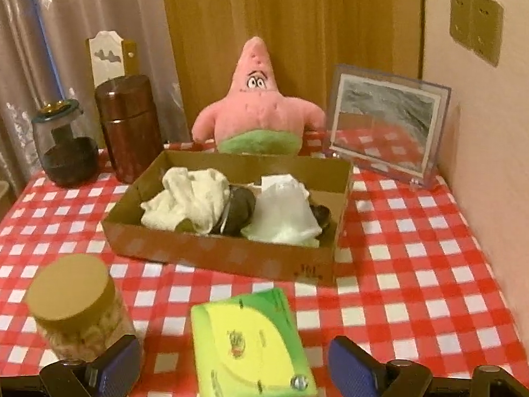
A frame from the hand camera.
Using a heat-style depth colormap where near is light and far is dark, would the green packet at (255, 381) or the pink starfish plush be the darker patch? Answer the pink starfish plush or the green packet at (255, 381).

The pink starfish plush

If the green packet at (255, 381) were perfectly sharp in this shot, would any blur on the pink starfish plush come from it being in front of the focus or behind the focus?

Behind the focus

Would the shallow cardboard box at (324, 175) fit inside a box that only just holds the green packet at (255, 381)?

No

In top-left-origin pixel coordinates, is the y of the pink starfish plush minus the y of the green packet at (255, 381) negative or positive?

Negative

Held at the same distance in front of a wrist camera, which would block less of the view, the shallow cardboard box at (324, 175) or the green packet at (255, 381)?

The green packet

